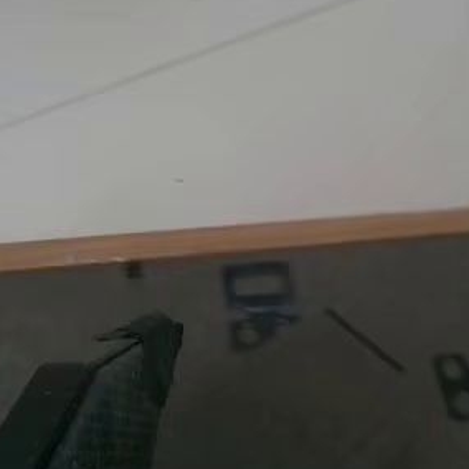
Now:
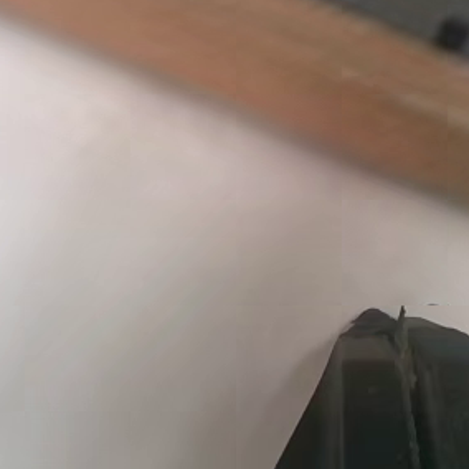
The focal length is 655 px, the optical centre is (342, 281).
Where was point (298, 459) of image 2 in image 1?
on the gripper
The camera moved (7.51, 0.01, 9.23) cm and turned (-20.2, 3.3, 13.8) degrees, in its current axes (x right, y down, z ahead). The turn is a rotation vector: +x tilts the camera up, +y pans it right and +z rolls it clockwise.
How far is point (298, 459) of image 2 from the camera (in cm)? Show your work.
Same point in image 1: it moves with the camera, so can't triangulate
Depth by eye ≈ 6.8 cm
